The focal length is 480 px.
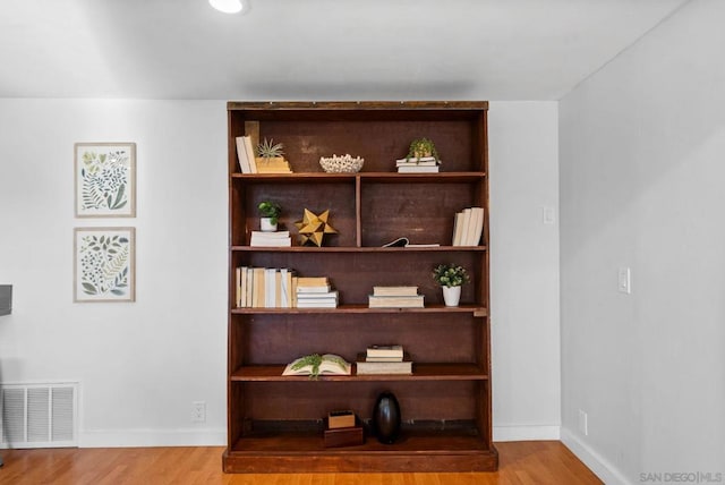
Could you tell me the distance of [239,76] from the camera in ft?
9.52

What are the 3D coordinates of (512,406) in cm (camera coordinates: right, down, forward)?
(104, 113, 334)

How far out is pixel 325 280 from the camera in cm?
301

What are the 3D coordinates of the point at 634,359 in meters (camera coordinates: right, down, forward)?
(1.36, 0.59, 2.42)

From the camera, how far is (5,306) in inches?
121

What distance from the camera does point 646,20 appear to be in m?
2.20

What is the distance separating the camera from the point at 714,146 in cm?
189

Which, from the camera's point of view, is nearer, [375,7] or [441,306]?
[375,7]

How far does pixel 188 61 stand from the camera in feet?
8.79

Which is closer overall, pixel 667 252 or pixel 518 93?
pixel 667 252

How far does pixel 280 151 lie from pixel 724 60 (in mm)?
2411

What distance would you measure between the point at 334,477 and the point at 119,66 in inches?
105

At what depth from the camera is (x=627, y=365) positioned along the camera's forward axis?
249cm

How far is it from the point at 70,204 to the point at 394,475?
2752 millimetres

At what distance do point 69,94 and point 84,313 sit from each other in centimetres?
147

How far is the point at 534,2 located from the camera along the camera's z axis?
6.72 ft

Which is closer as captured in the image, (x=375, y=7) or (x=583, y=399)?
(x=375, y=7)

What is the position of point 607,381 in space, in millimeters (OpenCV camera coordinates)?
(1359, 769, 2678)

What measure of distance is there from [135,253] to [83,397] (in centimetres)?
103

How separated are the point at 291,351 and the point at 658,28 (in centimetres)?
273

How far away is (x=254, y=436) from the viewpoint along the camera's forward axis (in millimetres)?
3123
